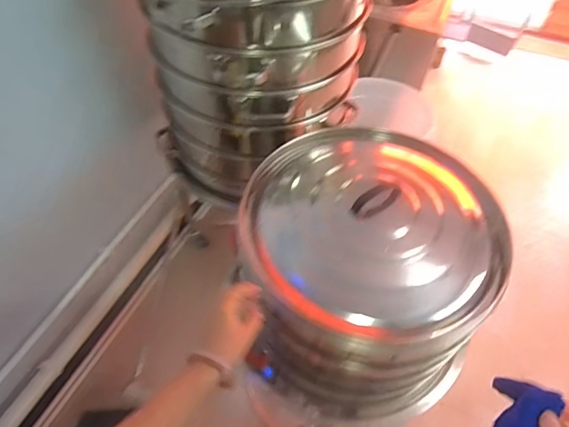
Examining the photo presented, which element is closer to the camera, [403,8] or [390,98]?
[390,98]

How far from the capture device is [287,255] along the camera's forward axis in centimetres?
78.7

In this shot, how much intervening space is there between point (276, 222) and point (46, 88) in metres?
0.486

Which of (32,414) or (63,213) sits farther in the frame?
(32,414)

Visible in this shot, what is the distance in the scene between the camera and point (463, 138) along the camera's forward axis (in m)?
2.242

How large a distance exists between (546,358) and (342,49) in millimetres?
1218

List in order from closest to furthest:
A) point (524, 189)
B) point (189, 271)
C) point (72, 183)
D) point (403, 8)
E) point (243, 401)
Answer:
1. point (72, 183)
2. point (243, 401)
3. point (189, 271)
4. point (403, 8)
5. point (524, 189)

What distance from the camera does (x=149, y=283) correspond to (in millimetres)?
1422

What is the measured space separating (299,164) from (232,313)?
1.229 feet

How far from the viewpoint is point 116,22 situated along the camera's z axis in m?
0.897

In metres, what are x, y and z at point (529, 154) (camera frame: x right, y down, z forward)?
(1.343, -0.321, 2.228)

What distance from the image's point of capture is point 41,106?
742mm

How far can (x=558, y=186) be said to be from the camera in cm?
203.2

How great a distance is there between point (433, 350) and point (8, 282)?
0.855 m

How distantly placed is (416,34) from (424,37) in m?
0.033

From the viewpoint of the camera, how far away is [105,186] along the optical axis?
3.499 ft

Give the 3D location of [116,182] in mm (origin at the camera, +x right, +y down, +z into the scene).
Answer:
(-452, -82, 1103)

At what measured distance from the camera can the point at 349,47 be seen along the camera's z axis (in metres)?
0.911

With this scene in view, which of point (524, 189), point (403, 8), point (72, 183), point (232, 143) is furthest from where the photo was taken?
point (524, 189)

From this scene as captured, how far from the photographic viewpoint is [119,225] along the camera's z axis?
3.905 feet

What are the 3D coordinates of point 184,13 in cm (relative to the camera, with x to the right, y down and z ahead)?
(-18.5, -37.0, 76.3)

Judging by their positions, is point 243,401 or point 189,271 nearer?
point 243,401

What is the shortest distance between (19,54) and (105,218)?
534 millimetres
